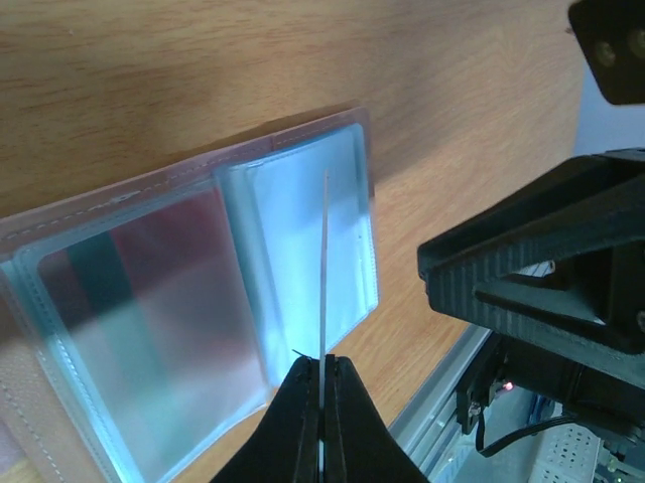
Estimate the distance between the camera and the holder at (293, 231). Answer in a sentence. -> The z-distance from the camera to the holder at (293, 231) is 150 mm.
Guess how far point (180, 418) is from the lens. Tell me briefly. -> The distance between the lens and point (180, 418) is 132 mm.
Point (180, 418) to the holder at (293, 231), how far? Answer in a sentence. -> The 3D distance between point (180, 418) and the holder at (293, 231) comes to 75 mm.
